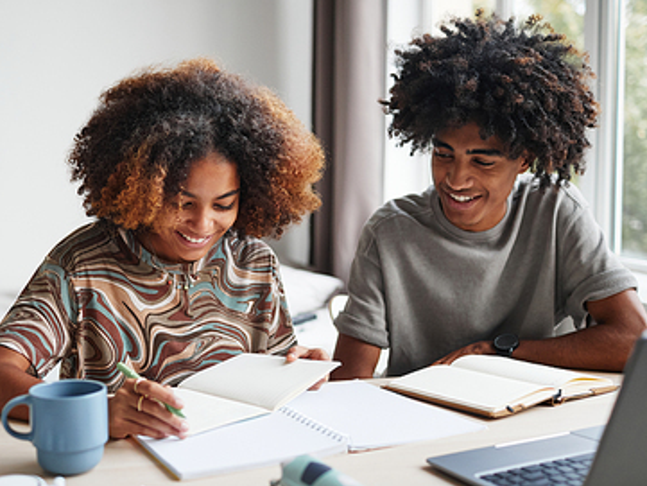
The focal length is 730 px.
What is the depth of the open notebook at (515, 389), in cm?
111.1
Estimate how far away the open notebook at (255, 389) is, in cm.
104.3
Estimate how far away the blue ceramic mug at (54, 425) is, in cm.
77.1
